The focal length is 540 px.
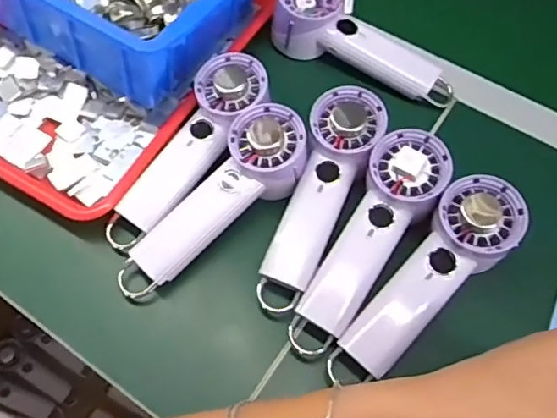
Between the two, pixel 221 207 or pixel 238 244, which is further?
pixel 238 244

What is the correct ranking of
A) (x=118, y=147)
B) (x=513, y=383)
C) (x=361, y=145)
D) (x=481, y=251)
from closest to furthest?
(x=513, y=383)
(x=481, y=251)
(x=361, y=145)
(x=118, y=147)

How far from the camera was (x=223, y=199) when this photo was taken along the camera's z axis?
46.0 centimetres

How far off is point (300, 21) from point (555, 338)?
0.362 metres

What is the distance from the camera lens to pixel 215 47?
1.795 ft

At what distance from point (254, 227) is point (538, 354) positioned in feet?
0.917

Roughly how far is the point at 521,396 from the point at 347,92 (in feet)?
0.928

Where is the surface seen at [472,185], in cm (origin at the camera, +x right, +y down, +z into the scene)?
(15.2, -1.8, 42.9)

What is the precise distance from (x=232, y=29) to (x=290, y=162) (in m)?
0.196

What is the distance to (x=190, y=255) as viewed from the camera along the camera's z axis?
44.6 centimetres

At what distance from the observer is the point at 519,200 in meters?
0.415

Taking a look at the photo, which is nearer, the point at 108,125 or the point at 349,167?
the point at 349,167

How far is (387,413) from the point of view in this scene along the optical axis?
0.270 metres

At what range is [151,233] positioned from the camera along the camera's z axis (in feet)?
1.466

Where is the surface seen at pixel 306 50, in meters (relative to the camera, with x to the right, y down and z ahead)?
(0.028, -0.160, 0.549)

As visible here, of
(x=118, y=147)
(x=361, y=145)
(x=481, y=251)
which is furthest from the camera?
(x=118, y=147)

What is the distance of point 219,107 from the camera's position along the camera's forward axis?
471 millimetres

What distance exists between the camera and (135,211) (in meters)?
0.458

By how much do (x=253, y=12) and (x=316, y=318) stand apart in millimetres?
343

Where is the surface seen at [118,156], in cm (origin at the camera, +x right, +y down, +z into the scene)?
(-14.7, -4.9, 49.5)

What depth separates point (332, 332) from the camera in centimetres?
41.2

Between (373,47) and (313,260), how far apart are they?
22.5cm

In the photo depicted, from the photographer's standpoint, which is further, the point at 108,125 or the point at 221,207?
the point at 108,125
